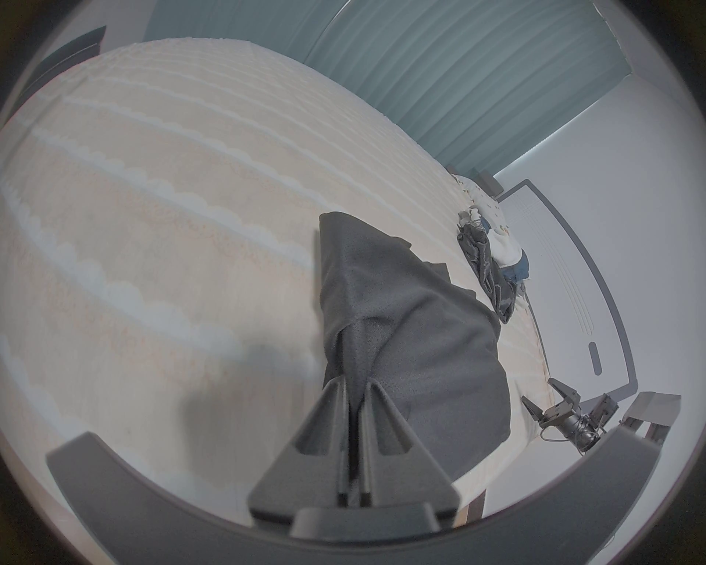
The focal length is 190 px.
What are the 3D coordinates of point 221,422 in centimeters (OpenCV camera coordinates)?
(-6.3, 6.7, 6.7)

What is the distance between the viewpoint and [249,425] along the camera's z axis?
7.4 cm

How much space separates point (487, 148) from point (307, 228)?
186.4 cm

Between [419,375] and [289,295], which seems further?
[419,375]

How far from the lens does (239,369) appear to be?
0.085 m

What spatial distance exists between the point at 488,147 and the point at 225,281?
1942 millimetres

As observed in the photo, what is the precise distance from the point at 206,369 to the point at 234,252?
0.234 feet

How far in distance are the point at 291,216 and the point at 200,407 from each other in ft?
0.473

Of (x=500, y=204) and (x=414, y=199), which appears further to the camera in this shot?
(x=500, y=204)

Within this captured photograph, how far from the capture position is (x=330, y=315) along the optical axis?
11.6cm

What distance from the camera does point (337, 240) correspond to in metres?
0.139

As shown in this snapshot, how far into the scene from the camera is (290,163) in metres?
0.181

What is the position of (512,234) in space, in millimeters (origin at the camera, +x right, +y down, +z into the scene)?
(1054, -320, 1005)

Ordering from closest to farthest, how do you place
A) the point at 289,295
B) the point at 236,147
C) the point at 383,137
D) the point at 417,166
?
the point at 289,295 < the point at 236,147 < the point at 383,137 < the point at 417,166

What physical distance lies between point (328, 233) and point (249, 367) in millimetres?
105

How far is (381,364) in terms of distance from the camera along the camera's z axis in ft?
0.422

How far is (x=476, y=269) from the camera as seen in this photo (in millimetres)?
391

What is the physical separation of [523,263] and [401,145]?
58.4cm

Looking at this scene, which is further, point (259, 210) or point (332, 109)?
point (332, 109)

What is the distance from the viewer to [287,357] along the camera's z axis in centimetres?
10.3

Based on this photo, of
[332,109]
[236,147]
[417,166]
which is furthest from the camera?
[417,166]

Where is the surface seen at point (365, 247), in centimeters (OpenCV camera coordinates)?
(1.0, -2.8, 15.2)

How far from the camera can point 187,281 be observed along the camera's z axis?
0.282ft
